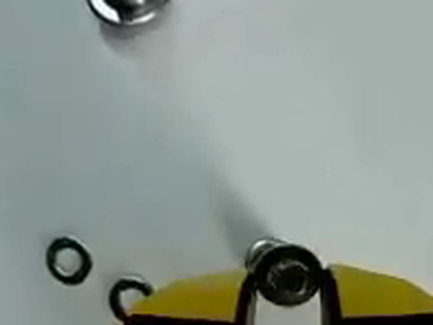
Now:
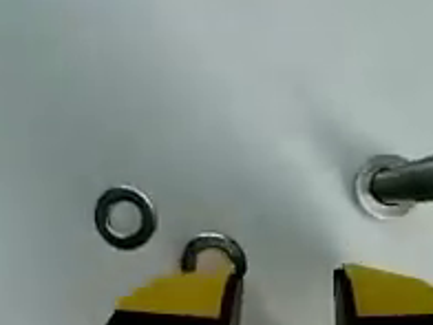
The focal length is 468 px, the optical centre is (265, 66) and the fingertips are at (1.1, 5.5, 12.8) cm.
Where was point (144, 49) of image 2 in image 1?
[89, 132]
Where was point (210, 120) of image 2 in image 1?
[138, 192]
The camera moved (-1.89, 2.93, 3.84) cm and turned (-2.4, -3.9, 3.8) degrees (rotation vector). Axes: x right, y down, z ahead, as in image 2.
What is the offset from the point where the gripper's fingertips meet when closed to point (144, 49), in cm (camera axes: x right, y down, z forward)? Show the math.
Match in image 1: (89, 132)
Lens distortion: too large to triangulate
Depth by eye ≈ 14.8 cm
Right of the camera = (x - centre x) · depth / focal length = (144 - 265) · 14.8 / 468 = -3.8 cm
Down from the camera = (y - centre y) · depth / focal length = (49 - 66) · 14.8 / 468 = -0.5 cm
From the fingertips = (right, down, depth) - fingertips = (-3.8, -0.5, 14.8) - (1.1, 5.5, 12.8) = (-4.9, -6.0, 2.0) cm
Between the fingers? no
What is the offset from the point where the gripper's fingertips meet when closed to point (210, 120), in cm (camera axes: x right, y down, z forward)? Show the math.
Match in image 1: (138, 192)
Lens distortion: too large to triangulate
Depth by eye ≈ 14.2 cm
Right of the camera = (x - centre x) · depth / focal length = (210 - 265) · 14.2 / 468 = -1.7 cm
Down from the camera = (y - centre y) · depth / focal length = (120 - 66) · 14.2 / 468 = 1.6 cm
From the fingertips = (right, down, depth) - fingertips = (-1.7, 1.6, 14.2) - (1.1, 5.5, 12.8) = (-2.8, -3.9, 1.4) cm
Between the fingers? no
